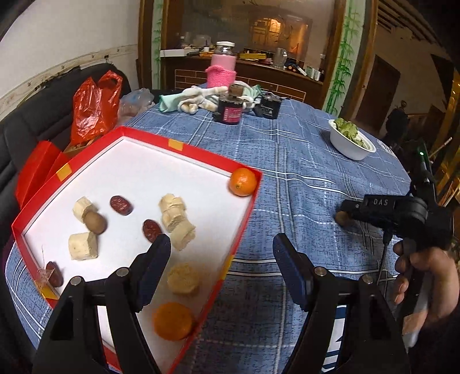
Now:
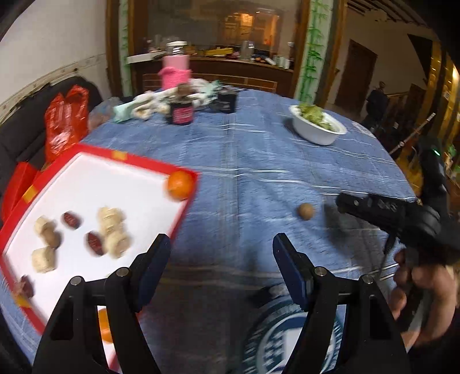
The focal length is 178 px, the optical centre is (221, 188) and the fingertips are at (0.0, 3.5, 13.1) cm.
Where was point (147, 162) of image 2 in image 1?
[206, 155]
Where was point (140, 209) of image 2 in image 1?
[201, 201]
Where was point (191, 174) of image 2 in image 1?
[254, 172]
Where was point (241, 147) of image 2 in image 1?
[291, 153]
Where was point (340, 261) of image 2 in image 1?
[371, 263]
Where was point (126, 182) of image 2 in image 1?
[182, 172]
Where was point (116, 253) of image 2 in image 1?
[183, 244]
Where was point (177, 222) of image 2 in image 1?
[243, 217]
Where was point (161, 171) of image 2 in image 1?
[221, 166]
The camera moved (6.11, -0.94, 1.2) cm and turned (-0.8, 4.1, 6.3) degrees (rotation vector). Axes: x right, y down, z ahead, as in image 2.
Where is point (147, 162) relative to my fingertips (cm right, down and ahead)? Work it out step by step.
Match in image 1: (206, 155)
Lens distortion: too large to triangulate
Depth by eye ≈ 23.2 cm
Right of the camera ≈ -10.4 cm
Down from the camera ≈ -3.7 cm
From the fingertips = (right, down, depth) − fingertips = (-10.4, -3.7, 23.2) − (0.0, 3.5, 13.1) = (-10.4, -7.2, 10.1) cm
Between the fingers? no
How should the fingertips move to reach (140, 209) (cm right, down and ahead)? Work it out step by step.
Match in image 1: (201, 201)
Lens distortion: too large to triangulate
Depth by eye ≈ 19.9 cm
Right of the camera ≈ -9.9 cm
Down from the camera ≈ 2.5 cm
From the fingertips = (right, down, depth) − fingertips = (-9.9, 2.5, 19.9) − (0.0, 3.5, 13.1) = (-9.9, -1.0, 6.8) cm
Between the fingers? no
